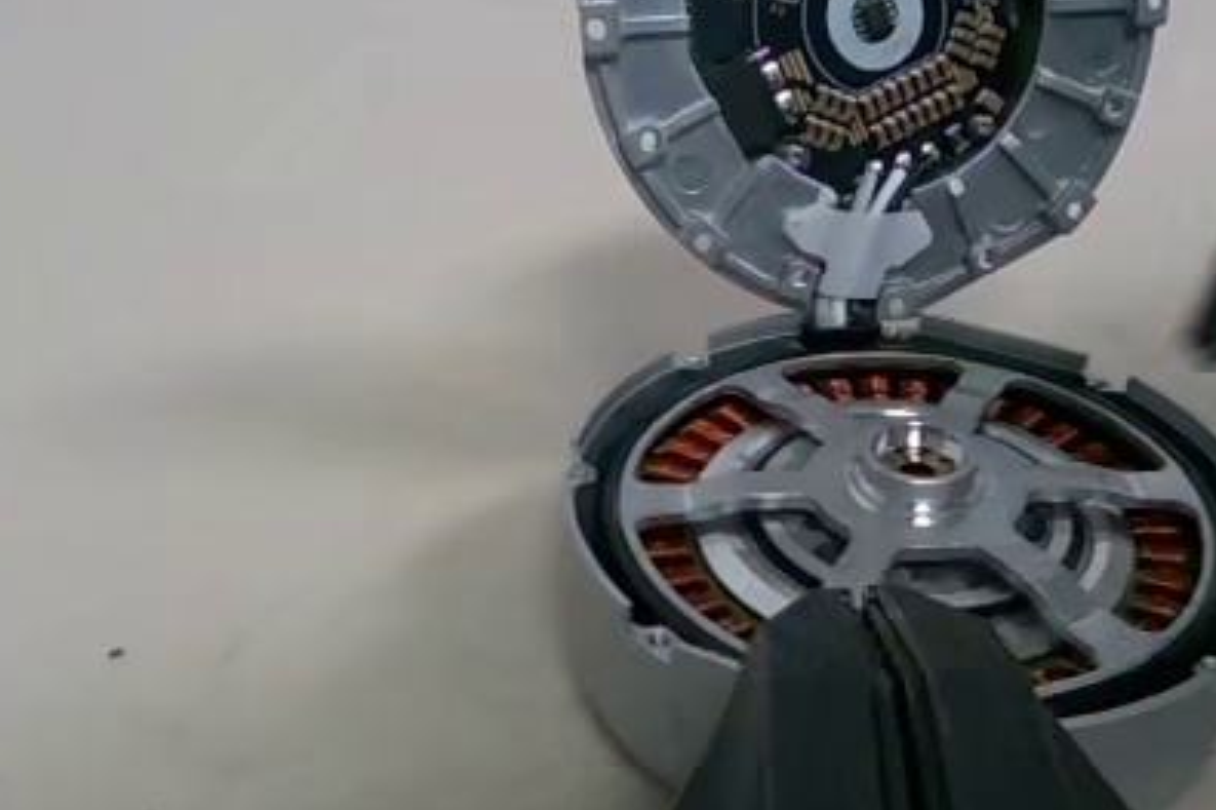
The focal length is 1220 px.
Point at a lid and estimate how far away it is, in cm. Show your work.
Position in the image: (869, 26)
Opposite edges: (583, 50), (1149, 50)
Size in pixels = 1149 − 583 = 566 px
True size ≈ 8.4 cm
Distance = focal length × true size ÷ size in pixels = 1220 × 8.4 ÷ 566 = 18.1 cm
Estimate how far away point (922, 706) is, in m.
0.074
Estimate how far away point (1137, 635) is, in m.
0.139
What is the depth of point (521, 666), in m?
0.170
